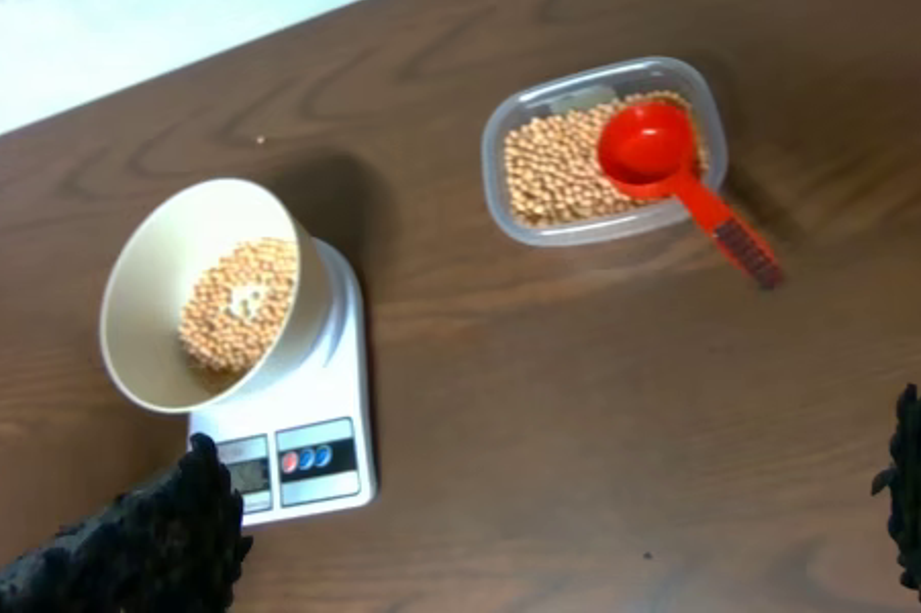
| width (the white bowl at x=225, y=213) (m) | 0.17 |
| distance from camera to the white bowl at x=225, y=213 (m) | 0.51 |
